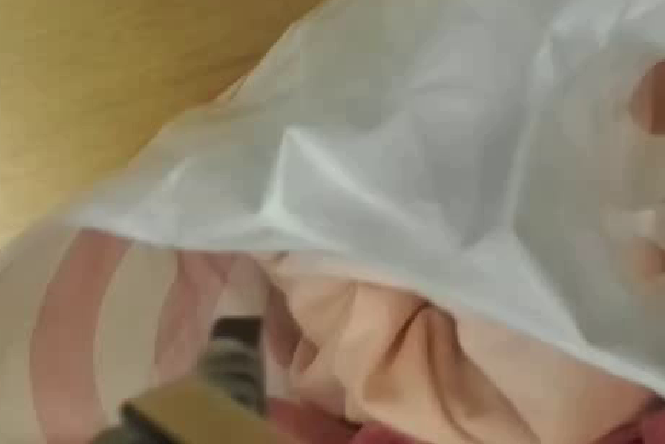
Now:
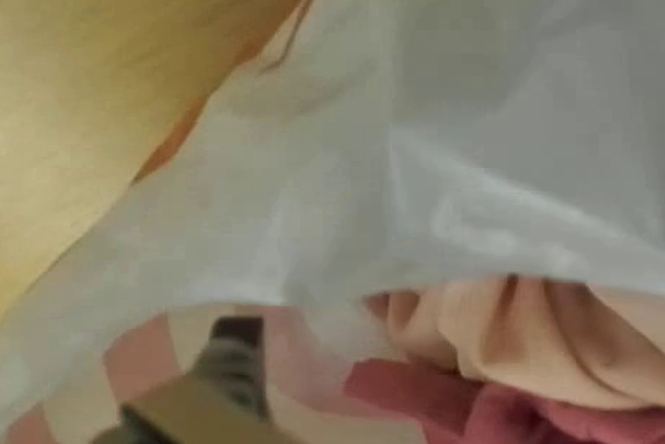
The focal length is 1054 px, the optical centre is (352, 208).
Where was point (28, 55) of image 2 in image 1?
[9, 86]
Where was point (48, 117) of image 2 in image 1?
[15, 144]
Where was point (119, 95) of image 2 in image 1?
[84, 135]
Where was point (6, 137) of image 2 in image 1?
out of view
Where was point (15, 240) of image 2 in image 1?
out of view
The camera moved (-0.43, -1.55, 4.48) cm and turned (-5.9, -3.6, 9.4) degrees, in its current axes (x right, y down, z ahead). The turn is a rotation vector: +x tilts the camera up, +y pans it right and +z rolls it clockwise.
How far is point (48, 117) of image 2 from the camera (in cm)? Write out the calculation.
Match in image 1: (15, 144)
Lens distortion: small
Corrected for the turn = (15, 144) rotated by (5.9, 3.6, -9.4) degrees = (69, 87)
Disparity in y = 87 − 117 = -30 px
Pixels from centre = 87 − 208 = -121 px
Depth = (focal length × move down − pixels from centre × move ahead) ÷ disparity = (1054 × (-1.55) − (-121) × 4.48) ÷ (-30) = (-1633.7 − (-542.08)) ÷ (-30) = -1091.62 ÷ (-30) = 36.4 cm
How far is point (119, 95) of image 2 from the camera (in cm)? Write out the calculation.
Match in image 1: (84, 135)
Lens distortion: small
Corrected for the turn = (84, 135) rotated by (5.9, 3.6, -9.4) degrees = (134, 67)
Disparity in y = 67 − 95 = -28 px
Pixels from centre = 67 − 208 = -141 px
Depth = (focal length × move down − pixels from centre × move ahead) ÷ disparity = (1054 × (-1.55) − (-141) × 4.48) ÷ (-28) = (-1633.7 − (-631.68)) ÷ (-28) = -1002.02 ÷ (-28) = 35.8 cm
